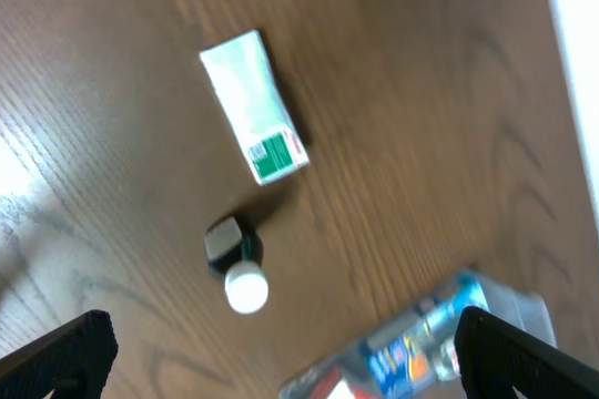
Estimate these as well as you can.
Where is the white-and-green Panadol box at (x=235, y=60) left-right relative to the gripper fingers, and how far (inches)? 1.3 to the left
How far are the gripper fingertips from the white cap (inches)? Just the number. 6.7
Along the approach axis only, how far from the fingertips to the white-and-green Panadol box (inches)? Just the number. 9.6
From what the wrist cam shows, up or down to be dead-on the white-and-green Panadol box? up
